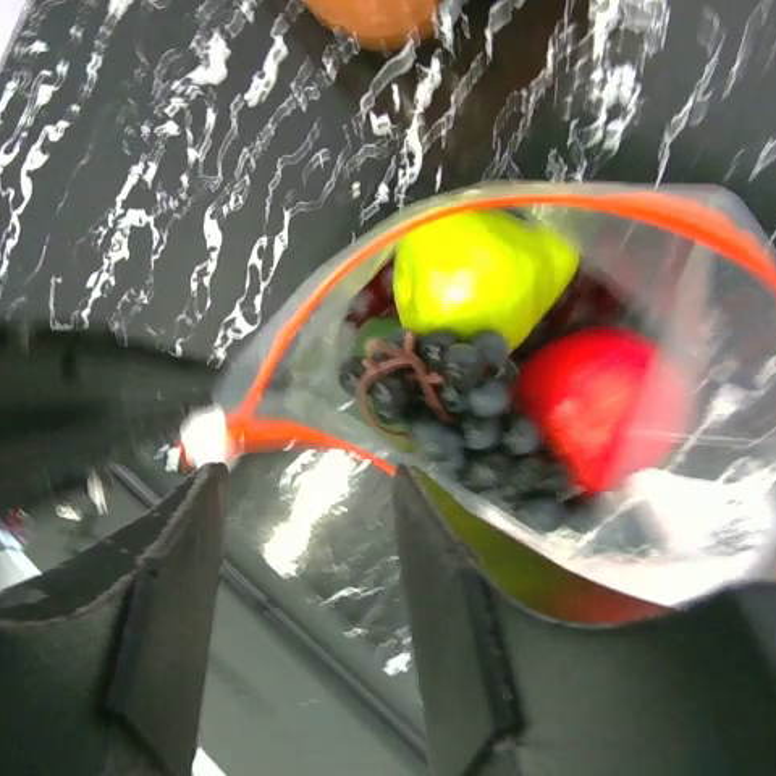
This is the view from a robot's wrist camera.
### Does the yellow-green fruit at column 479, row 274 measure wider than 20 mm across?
Yes

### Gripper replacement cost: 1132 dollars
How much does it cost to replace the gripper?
1132 dollars

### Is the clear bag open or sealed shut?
The bag is open, with its mouth spread wide enough to see inside.

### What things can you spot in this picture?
I can see a clear bag with an orange rim, dark grapes, a yellow-green fruit, a round red fruit, part of an orange-coloured round object, a shiny dark surface and dark gripper fingers.

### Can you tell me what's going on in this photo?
Dark gripper fingers are next to an open, clear bag of colourful fruit, over a shiny, crinkled dark surface.

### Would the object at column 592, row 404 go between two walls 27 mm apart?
No

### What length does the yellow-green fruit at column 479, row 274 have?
84 mm

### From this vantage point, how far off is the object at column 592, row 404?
287 mm

